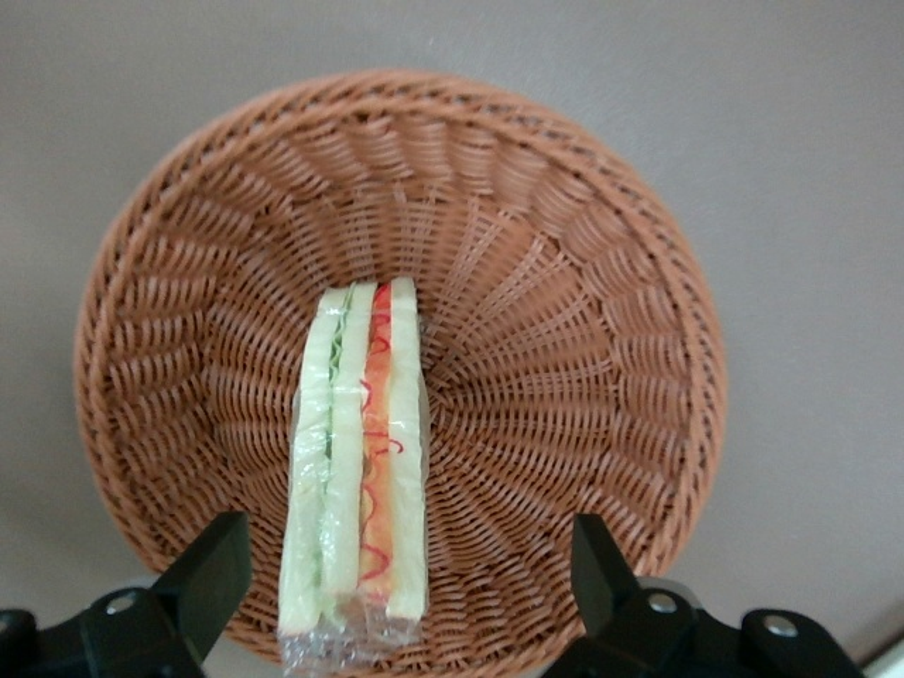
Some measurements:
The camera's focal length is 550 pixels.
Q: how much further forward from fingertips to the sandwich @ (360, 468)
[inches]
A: About 1.5 inches along the axis.
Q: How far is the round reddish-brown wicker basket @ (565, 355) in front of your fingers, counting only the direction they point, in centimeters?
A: That'd be 12.1 centimeters.
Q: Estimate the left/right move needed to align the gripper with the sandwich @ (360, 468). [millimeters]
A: I'd say 23 millimeters to the left.
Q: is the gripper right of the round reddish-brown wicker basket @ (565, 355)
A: No
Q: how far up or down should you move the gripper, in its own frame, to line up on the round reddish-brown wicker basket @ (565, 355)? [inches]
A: You'd move 1.1 inches up.
